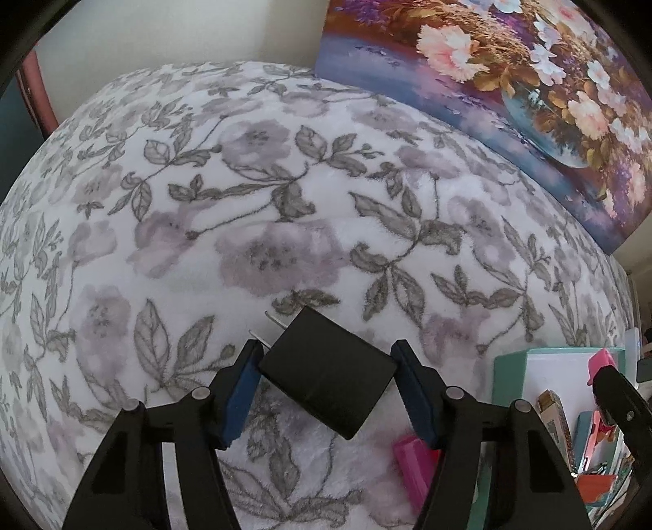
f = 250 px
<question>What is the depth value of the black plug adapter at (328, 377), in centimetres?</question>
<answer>It's about 9.9 centimetres away.</answer>
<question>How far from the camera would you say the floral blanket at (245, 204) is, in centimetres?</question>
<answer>Its depth is about 16.1 centimetres.</answer>
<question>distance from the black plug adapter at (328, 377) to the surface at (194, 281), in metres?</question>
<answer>Just about 0.097 metres.</answer>
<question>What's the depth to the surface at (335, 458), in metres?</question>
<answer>Estimated at 0.111 metres.</answer>
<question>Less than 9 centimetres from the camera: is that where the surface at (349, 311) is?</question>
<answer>no</answer>
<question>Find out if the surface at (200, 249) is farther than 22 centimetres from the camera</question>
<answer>no</answer>
